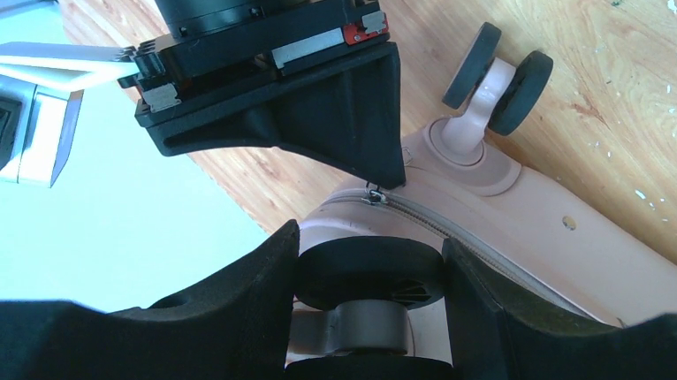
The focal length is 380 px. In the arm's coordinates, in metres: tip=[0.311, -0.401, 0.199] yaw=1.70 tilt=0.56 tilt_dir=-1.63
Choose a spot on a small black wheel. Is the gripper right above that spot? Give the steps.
Small black wheel: at (360, 267)
Where the gripper would land: (379, 238)
Gap right in the image ~ 0.010 m, after correcting for the viewing angle (in raw pixels, the point is left of the landing spot)
Gap up in the image ~ 0.019 m, after correcting for the viewing angle (in raw pixels, the point is below the landing spot)
Image right, in the arm's axes = (cos(yaw), sin(yaw)) = (cos(1.70), sin(1.70)) = (-0.129, 0.992)
Image up, in the arm's axes = (-sin(yaw), cos(yaw)) = (-0.992, -0.129)
Move = gap right * image right + gap up * image up = 0.010 * (-0.129, 0.992) + 0.019 * (-0.992, -0.129) = (-0.020, 0.007) m
Goal = tip + move = (0.311, -0.401) + (-0.020, 0.007) = (0.291, -0.394) m
Length of the move = sqrt((-0.020)**2 + 0.007**2) = 0.021 m
Lined up (within 0.02 m)? 0.021 >= 0.02, so no
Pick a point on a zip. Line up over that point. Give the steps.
Zip: at (391, 202)
Where the gripper would land: (379, 238)
Gap right in the image ~ -0.019 m, after correcting for the viewing angle (in raw pixels, the point is right of the landing spot)
Gap up in the image ~ -0.027 m, after correcting for the viewing angle (in raw pixels, the point is above the landing spot)
Image right, in the arm's axes = (cos(yaw), sin(yaw)) = (cos(1.70), sin(1.70)) = (-0.129, 0.992)
Image up, in the arm's axes = (-sin(yaw), cos(yaw)) = (-0.992, -0.129)
Move = gap right * image right + gap up * image up = -0.019 * (-0.129, 0.992) + (-0.027) * (-0.992, -0.129) = (0.029, -0.015) m
Goal = tip + move = (0.311, -0.401) + (0.029, -0.015) = (0.340, -0.416) m
Length of the move = sqrt(0.029**2 + (-0.015)**2) = 0.033 m
Lined up already (within 0.02 m)? 0.033 >= 0.02, so no
